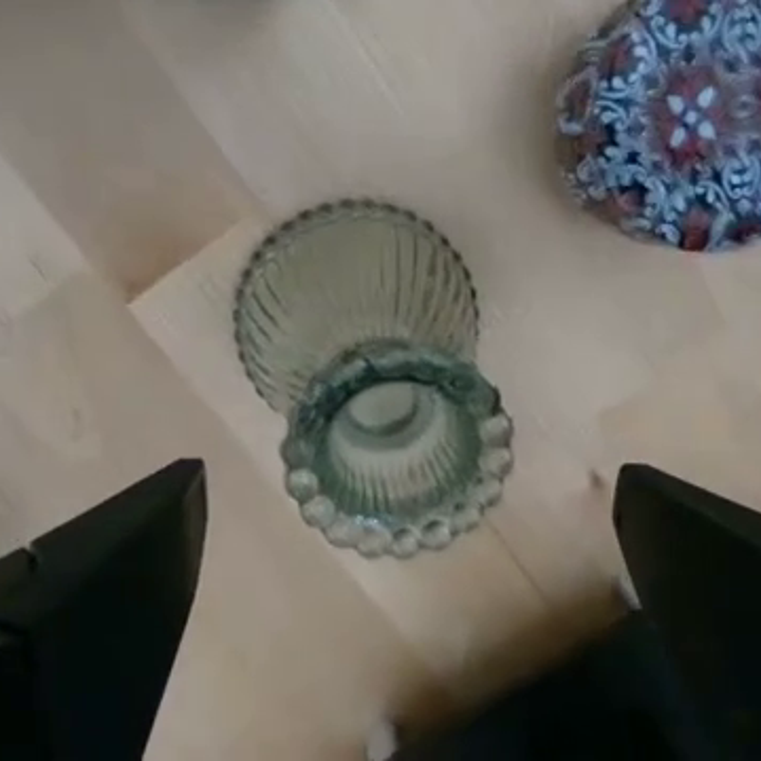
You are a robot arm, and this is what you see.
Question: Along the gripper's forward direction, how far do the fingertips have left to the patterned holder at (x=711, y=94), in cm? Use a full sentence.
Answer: In the pointing direction, the distance still to close between the jaws and the patterned holder at (x=711, y=94) is 6.1 centimetres.

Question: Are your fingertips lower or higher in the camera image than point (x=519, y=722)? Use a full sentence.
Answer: In the camera image, the fingertips appear higher than point (x=519, y=722).

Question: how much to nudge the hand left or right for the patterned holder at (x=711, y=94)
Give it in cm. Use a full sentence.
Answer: The left-right offset of the patterned holder at (x=711, y=94) with respect to the end effector is 6.5 centimetres to the right.

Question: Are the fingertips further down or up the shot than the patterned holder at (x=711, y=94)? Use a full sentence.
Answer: The fingertips are further down in the shot.

